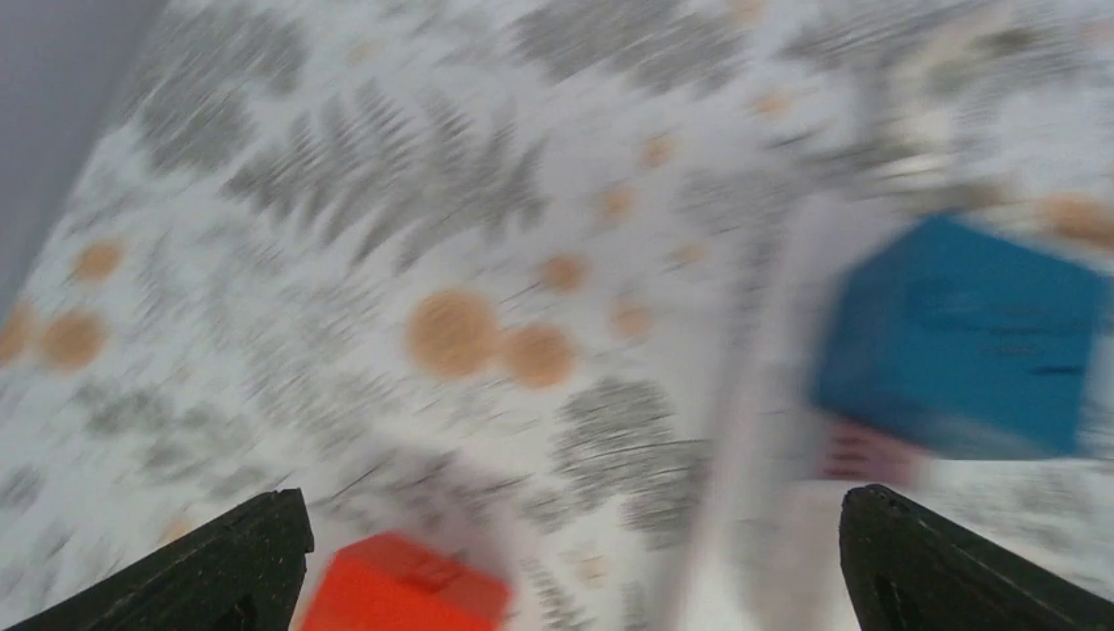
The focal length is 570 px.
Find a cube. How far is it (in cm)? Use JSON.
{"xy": [968, 316], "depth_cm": 16.3}
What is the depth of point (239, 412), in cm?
24.9
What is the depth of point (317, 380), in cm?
25.2
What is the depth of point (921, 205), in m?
0.268
